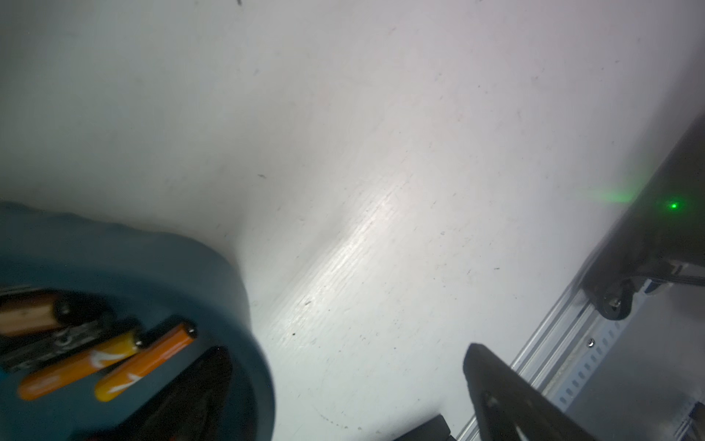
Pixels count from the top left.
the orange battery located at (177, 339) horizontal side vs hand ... left
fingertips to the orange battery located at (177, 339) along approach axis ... 1.5 cm
